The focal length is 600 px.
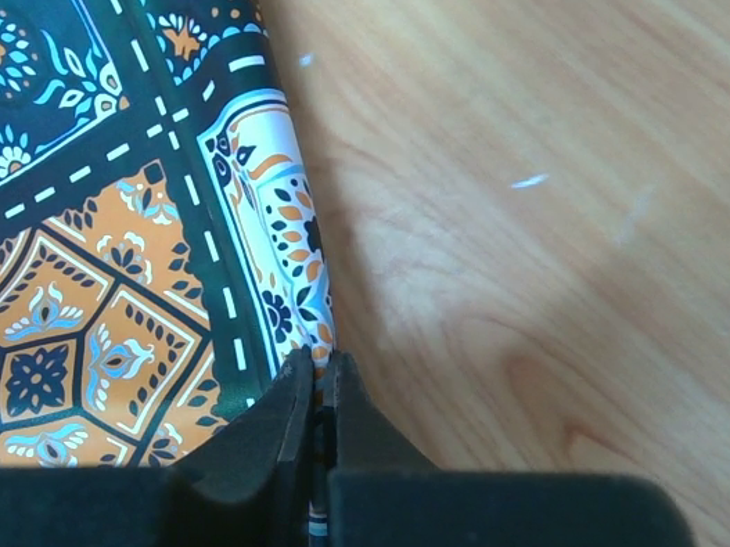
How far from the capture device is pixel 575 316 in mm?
129

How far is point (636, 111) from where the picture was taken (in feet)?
0.40

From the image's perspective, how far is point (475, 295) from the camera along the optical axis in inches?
5.36

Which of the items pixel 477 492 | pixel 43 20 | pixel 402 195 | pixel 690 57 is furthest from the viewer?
pixel 43 20

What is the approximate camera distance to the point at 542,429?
0.13 metres

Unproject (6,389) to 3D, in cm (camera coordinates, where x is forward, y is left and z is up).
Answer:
(17.0, 10.5, -3.4)

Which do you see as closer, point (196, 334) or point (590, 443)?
point (590, 443)

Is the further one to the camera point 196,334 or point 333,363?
point 196,334

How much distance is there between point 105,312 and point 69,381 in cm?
2.2

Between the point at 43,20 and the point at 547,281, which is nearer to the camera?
the point at 547,281

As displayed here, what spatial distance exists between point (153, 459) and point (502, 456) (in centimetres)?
9.2

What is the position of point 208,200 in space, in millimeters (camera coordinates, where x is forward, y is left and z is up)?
(154, 41, 19)

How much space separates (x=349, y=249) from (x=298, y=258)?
0.01 metres

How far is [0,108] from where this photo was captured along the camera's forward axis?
175 mm

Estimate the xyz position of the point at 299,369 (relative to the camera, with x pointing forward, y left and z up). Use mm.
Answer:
(126, 14, -20)

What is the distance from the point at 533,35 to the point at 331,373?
0.08 metres

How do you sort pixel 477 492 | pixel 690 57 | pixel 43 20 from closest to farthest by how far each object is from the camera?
pixel 477 492 < pixel 690 57 < pixel 43 20

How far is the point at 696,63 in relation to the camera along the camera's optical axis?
4.63 inches

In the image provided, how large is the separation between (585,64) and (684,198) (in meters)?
0.03

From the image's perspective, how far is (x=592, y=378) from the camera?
12.8 cm

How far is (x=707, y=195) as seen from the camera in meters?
0.12

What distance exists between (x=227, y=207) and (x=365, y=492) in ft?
0.42

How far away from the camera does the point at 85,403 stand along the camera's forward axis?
0.539 feet
